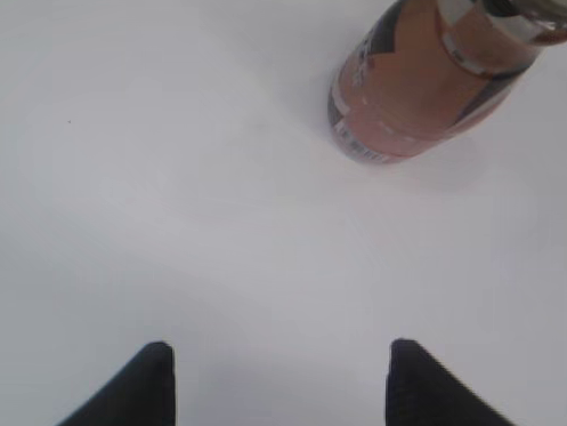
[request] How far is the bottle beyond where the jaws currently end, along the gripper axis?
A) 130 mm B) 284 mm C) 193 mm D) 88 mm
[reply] D
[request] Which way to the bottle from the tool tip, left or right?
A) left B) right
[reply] B
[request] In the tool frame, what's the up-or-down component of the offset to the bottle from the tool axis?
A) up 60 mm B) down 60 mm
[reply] A
